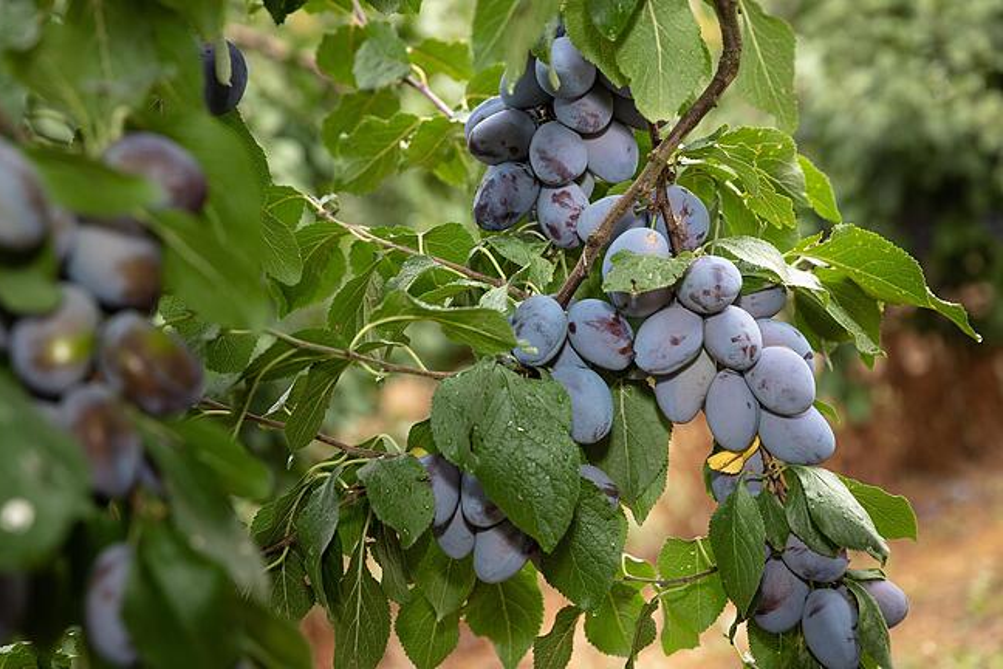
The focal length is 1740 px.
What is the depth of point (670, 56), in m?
0.874
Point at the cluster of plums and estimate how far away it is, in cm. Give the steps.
Position in the image: (553, 146)
Edge pixels: (506, 228), (590, 62)
Size in pixels = sqrt((590 - 506)**2 + (228 - 62)**2) = 186 px
Real size ~ 10.2 cm
Distance from the camera = focal length * real size / size in pixels = 1740 * 10.2 / 186 = 95.4 cm
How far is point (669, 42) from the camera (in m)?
0.877
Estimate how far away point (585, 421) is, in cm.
87.0
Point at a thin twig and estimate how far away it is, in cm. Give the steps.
Position in the image: (412, 251)
Edge pixels: (307, 200), (527, 296)
Size in pixels = sqrt((527 - 307)**2 + (296 - 200)**2) = 240 px
Real size ~ 14.1 cm
Distance from the camera = focal length * real size / size in pixels = 1740 * 14.1 / 240 = 102.2 cm
